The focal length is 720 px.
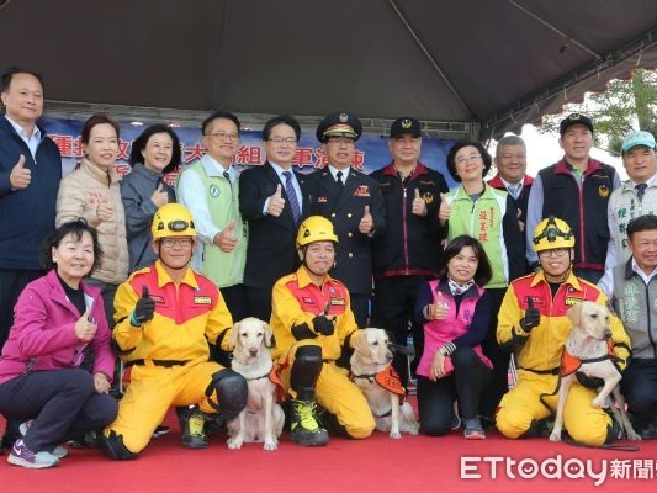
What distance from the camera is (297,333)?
15.3ft

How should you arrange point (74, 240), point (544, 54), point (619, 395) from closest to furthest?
point (74, 240)
point (619, 395)
point (544, 54)

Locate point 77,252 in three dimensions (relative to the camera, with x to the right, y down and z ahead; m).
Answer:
(-1.40, 0.03, 3.98)

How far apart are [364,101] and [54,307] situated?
5.37 meters

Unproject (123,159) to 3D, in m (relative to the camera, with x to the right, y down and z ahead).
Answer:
(-2.33, -0.99, 8.19)

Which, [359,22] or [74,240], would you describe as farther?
[359,22]

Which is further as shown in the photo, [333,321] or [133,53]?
[133,53]

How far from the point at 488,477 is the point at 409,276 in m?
2.18

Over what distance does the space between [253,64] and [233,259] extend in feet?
11.6

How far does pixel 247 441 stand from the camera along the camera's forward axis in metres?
4.56

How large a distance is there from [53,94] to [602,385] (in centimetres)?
635

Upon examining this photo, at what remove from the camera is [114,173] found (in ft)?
15.9

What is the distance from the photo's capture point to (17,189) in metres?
4.13

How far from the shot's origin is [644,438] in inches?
188

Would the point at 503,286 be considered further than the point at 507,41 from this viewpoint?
No

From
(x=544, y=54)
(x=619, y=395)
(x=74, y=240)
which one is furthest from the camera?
(x=544, y=54)

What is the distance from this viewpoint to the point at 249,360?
4500 mm

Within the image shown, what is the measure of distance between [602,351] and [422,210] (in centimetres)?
162

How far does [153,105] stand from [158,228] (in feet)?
13.6

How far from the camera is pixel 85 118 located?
8.12 metres

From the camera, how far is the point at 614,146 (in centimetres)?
2647

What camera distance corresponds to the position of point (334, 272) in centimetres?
532

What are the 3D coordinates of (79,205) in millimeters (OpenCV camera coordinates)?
(-1549, -257, 4457)
